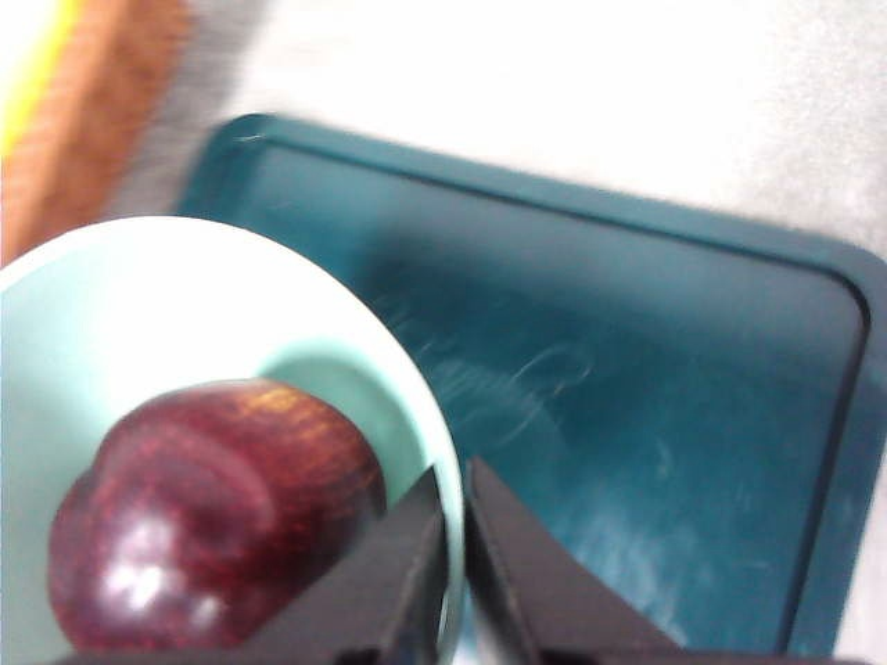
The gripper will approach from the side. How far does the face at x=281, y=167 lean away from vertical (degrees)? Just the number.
90
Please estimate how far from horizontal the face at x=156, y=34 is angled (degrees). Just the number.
72
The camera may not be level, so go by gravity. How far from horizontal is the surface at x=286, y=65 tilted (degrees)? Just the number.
0
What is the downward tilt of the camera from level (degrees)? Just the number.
72
